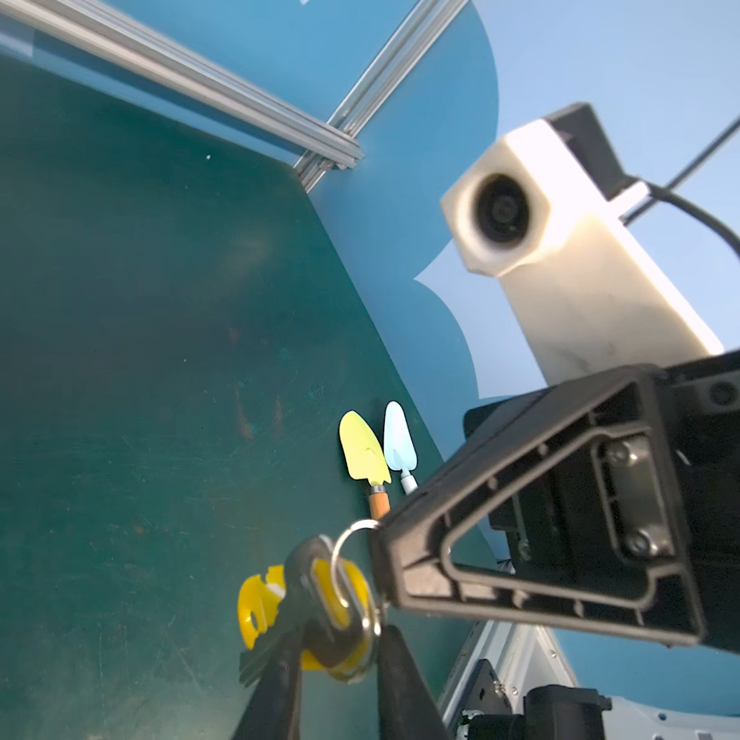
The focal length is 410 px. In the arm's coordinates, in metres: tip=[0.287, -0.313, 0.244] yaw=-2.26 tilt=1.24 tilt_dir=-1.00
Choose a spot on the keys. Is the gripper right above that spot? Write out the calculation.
Keys: pixel (314, 599)
Going straight down, the gripper lands at: (335, 645)
Gap right in the picture ≈ -0.003 m
Gap up in the picture ≈ 0.010 m
Picture right, in the arm's axes = (cos(yaw), sin(yaw)) = (cos(-2.26), sin(-2.26)) = (-0.636, -0.772)
Picture up, in the arm's axes = (-sin(yaw), cos(yaw)) = (0.772, -0.636)
Move = gap right · picture right + gap up · picture up = -0.003 · (-0.636, -0.772) + 0.010 · (0.772, -0.636) = (0.010, -0.004) m
Target = tip + move = (0.287, -0.313) + (0.010, -0.004) = (0.297, -0.317) m
Length of the move = √(0.010² + (-0.004)²) = 0.011 m
Lined up (within 0.02 m)? 0.011 < 0.02, so yes
